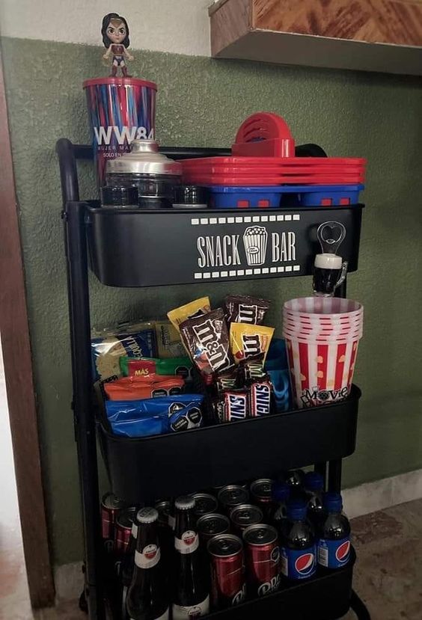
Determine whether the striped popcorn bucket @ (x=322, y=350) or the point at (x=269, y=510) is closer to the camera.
The striped popcorn bucket @ (x=322, y=350).

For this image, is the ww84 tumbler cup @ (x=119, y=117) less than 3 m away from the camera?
Yes.

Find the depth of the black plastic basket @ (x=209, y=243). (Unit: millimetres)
About 1183 mm.

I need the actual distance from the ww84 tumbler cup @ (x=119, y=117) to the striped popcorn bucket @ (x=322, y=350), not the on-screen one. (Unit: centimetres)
About 47.7 cm.

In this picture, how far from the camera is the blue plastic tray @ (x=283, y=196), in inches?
About 51.1 in.

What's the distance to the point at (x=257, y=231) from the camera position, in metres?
About 1.204 m.

